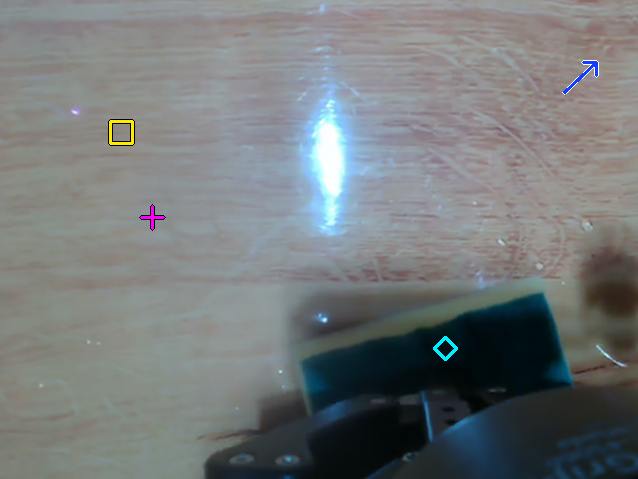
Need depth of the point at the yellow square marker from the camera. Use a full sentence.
The range from the camera to the point at the yellow square marker is 23.3 centimetres.
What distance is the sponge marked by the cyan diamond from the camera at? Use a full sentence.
The range from the camera to the sponge marked by the cyan diamond is 21.2 centimetres.
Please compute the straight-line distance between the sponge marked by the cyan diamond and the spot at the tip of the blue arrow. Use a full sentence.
Going straight from the sponge marked by the cyan diamond to the spot at the tip of the blue arrow covers 12.4 centimetres.
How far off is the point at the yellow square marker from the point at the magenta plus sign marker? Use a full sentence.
The vector from the point at the magenta plus sign marker to the point at the yellow square marker has a length of 3.4 centimetres.
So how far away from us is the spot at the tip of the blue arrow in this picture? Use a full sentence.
The range from the camera to the spot at the tip of the blue arrow is 22.9 centimetres.
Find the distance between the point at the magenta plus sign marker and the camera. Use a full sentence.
From where the picture was taken, the point at the magenta plus sign marker is about 23.3 centimetres away.
